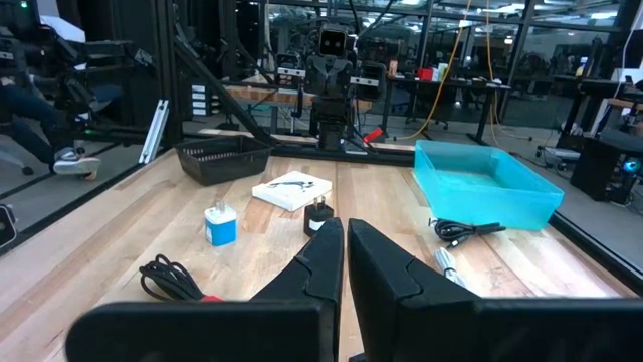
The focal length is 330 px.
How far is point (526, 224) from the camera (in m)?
0.50
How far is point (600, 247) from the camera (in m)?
0.44
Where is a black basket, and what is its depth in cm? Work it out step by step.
Position in the image: (219, 160)
Edges: (182, 166), (269, 152)
Span in the image = sqrt((269 - 182)^2 + (166 - 152)^2) = 88 px
Real span: about 16.1 cm
Depth = focal length * real span / span in the image = 330 * 16.1 / 88 = 60.4 cm
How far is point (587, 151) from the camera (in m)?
2.93
